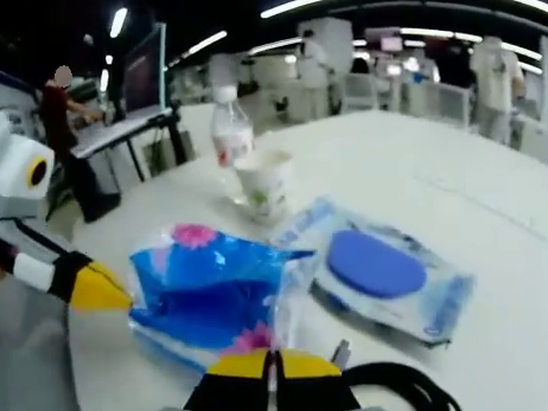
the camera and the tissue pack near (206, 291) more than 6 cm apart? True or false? true
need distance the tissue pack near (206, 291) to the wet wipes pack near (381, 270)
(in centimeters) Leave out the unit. 16.0
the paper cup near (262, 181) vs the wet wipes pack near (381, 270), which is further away paper cup
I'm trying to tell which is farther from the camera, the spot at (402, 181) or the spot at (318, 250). spot at (402, 181)
